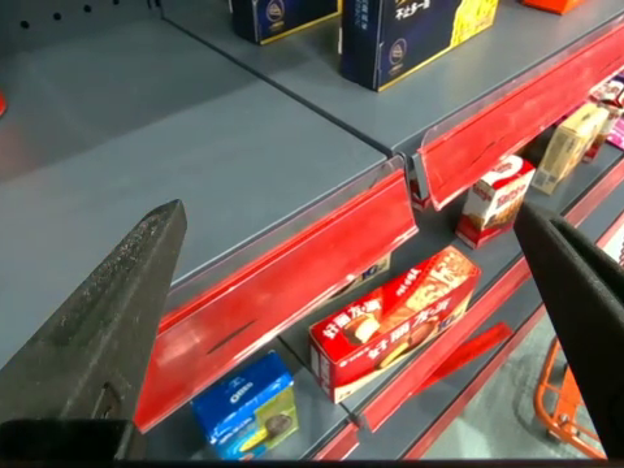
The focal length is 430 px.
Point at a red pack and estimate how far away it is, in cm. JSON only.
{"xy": [364, 338], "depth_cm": 49.0}
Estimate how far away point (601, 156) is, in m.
0.87
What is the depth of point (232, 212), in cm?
20.3
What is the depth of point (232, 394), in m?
0.42
